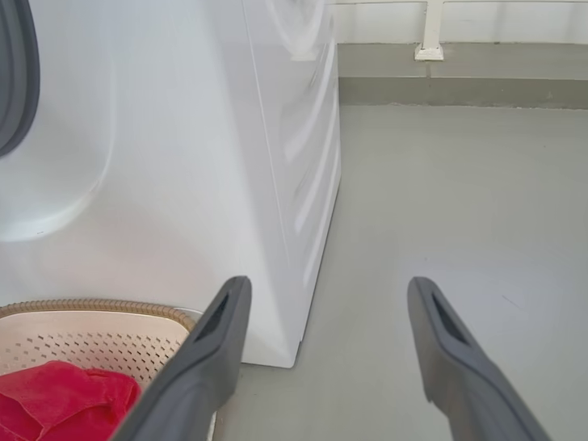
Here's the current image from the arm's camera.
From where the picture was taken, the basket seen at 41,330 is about 44 centimetres away.
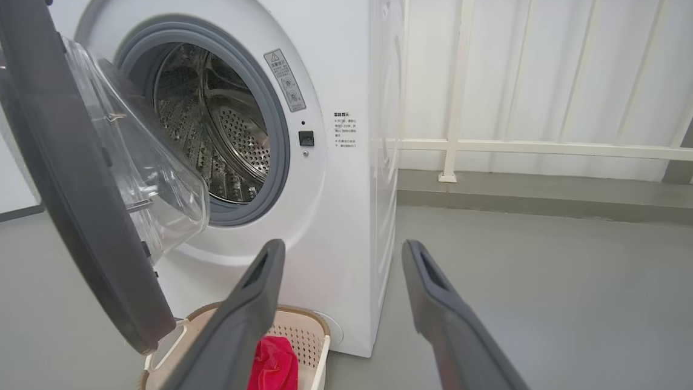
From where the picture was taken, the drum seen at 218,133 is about 75 centimetres away.
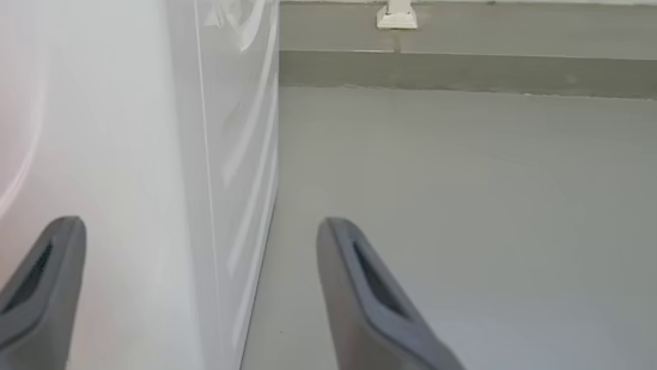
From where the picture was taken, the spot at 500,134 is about 93 centimetres away.
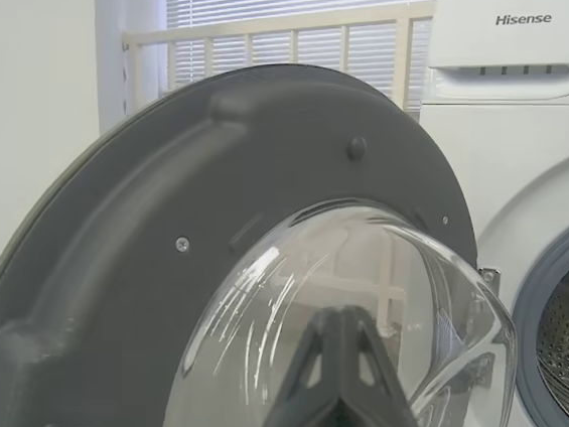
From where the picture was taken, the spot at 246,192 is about 26 centimetres away.
